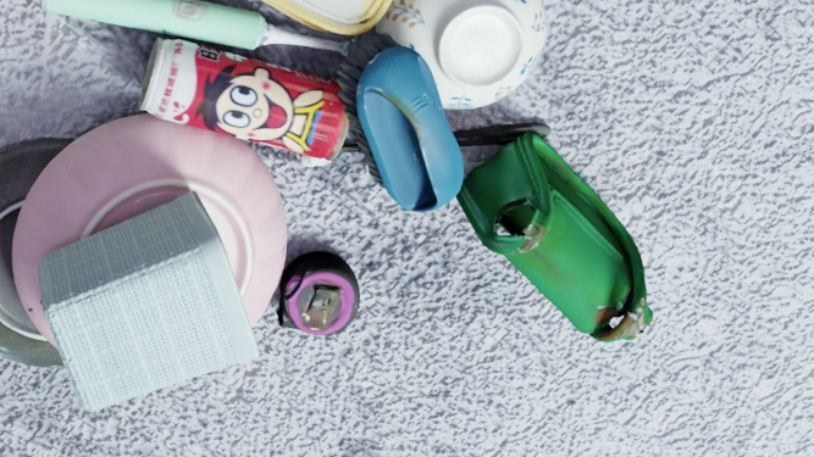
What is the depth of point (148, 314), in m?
0.645
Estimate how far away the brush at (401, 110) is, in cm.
70.7
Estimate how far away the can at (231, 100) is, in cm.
73.6
